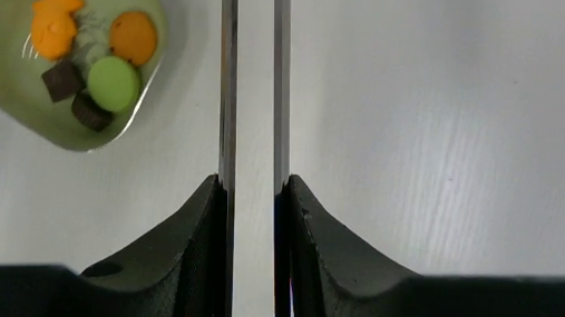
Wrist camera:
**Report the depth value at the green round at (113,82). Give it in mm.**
341 millimeters.

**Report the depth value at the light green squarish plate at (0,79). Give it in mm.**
348 millimeters.

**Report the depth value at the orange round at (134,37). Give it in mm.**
341 millimeters.

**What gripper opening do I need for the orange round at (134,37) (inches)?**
1.5 inches, roughly.

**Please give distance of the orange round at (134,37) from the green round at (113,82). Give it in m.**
My estimate is 0.039 meters.

